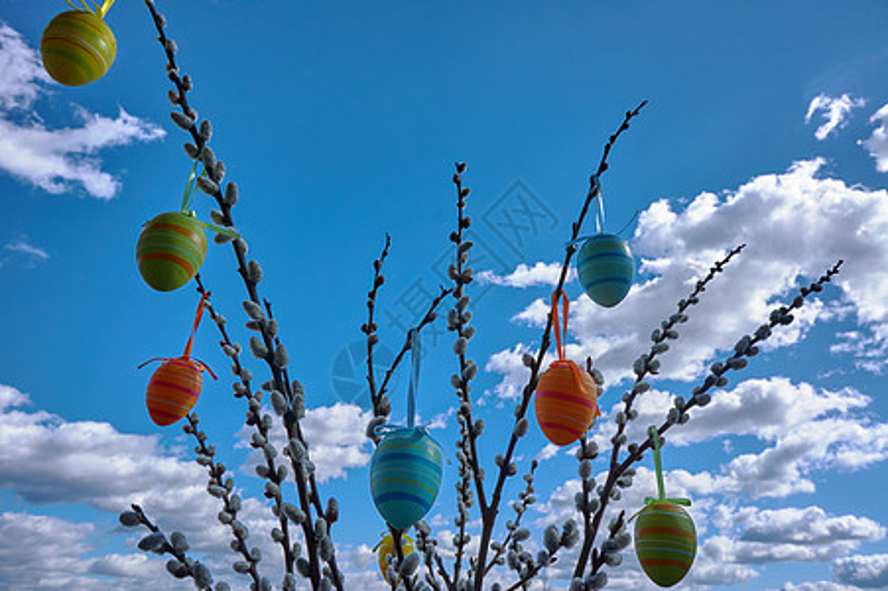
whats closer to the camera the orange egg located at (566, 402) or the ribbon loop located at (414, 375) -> ribbon loop
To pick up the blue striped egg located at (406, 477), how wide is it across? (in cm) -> 4.1
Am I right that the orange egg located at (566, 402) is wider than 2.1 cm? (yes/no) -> Yes
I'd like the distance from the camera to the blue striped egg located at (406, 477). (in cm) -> 47.8
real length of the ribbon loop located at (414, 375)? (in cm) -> 5.8
